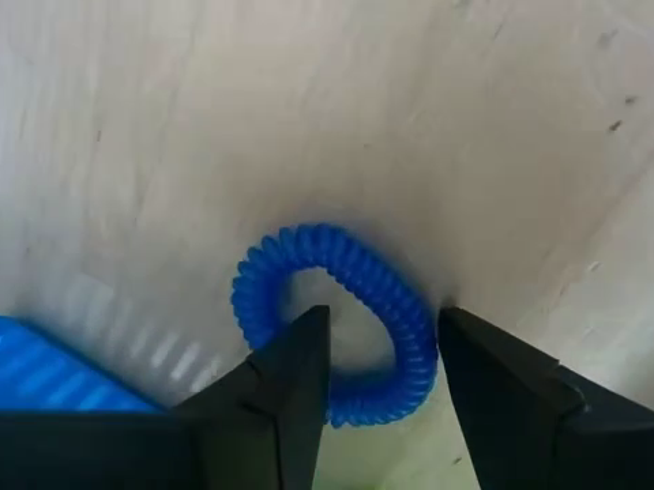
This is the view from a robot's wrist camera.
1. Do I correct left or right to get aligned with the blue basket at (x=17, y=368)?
left
